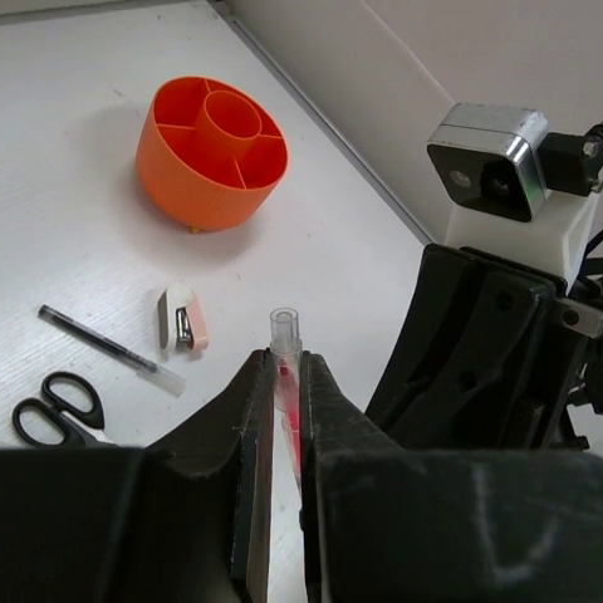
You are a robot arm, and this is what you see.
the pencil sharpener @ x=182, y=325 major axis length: 2.3 inches
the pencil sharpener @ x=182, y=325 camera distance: 18.3 inches
